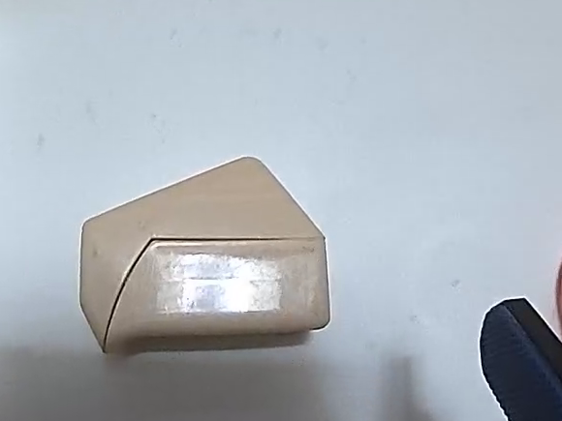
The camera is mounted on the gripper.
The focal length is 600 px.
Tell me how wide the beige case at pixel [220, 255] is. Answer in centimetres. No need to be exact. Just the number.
4
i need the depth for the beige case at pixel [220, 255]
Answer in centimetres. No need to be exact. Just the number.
14
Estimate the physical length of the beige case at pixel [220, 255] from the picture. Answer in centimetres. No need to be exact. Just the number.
6
